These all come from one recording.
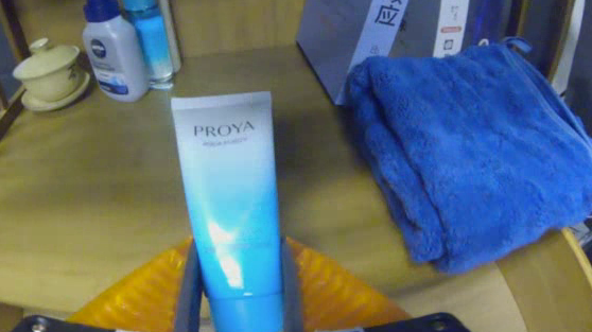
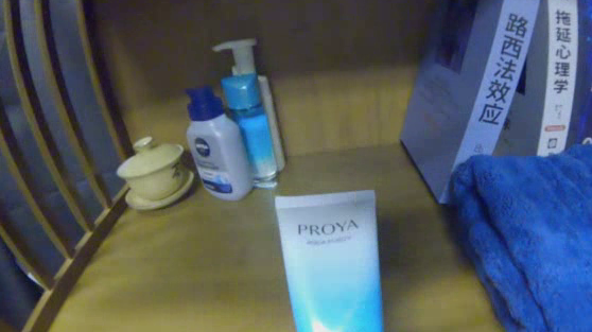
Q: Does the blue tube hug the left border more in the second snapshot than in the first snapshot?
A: no
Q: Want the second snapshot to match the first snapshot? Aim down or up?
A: down
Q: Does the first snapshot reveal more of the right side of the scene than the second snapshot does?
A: yes
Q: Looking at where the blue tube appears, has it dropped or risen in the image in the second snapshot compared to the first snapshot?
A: dropped
